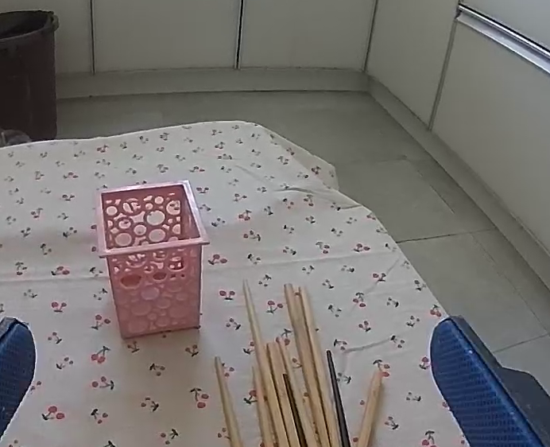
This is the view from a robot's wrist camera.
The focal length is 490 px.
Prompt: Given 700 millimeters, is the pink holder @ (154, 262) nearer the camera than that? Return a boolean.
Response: true

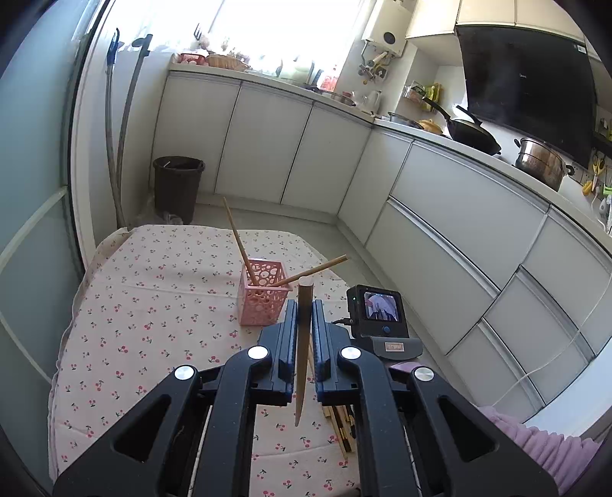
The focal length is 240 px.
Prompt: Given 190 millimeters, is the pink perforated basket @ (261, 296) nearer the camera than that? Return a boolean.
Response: false

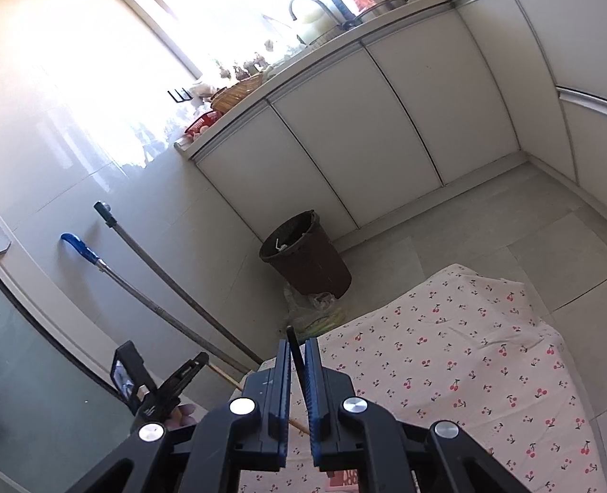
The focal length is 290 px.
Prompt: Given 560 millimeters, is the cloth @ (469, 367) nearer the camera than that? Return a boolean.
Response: true

